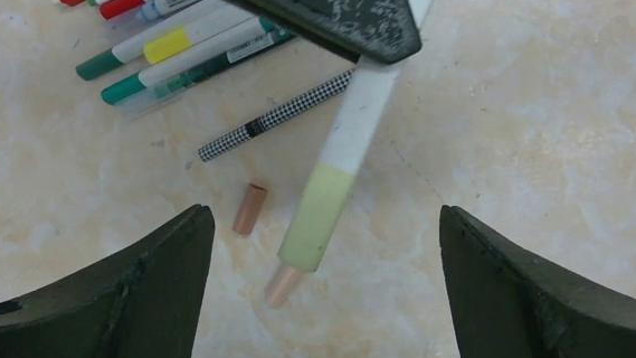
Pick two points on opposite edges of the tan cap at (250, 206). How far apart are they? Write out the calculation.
Actual size ≈ 3.3 cm
Opposite edges: (239, 234), (259, 185)
Apparent size = √((259 - 239)² + (234 - 185)²) = 53 px
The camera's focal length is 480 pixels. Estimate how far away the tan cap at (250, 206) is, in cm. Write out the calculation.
Distance = focal length × actual size / apparent size = 480 × 3.3 / 53 = 29.9 cm
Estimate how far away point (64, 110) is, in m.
0.327
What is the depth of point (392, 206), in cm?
28.3
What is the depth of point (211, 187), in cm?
30.6
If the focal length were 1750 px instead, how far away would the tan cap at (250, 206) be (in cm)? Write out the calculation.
Distance = focal length × actual size / apparent size = 1750 × 3.3 / 53 = 109.0 cm
